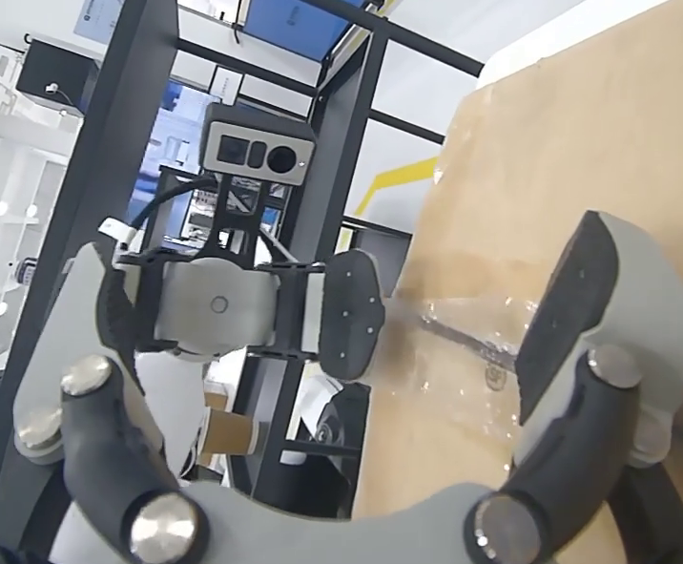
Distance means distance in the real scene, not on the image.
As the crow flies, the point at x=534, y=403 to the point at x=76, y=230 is 62.9 centimetres.
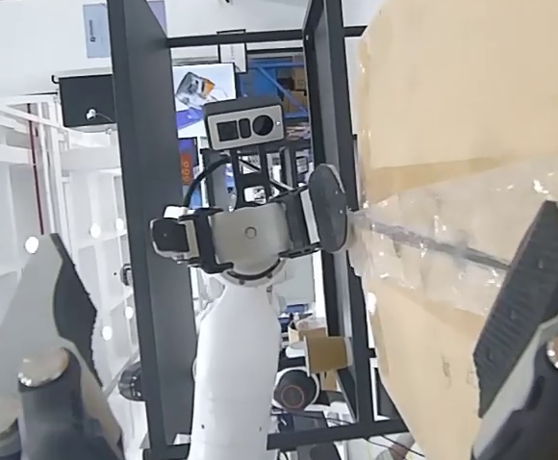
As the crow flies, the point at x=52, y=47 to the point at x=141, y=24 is 333.7 centimetres.
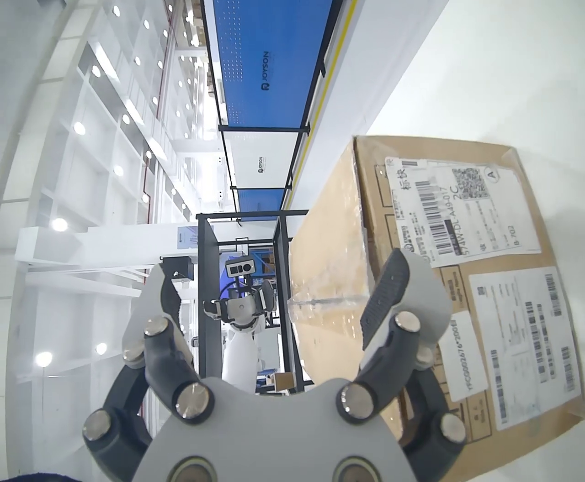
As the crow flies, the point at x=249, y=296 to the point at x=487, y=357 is 37.0 centimetres.
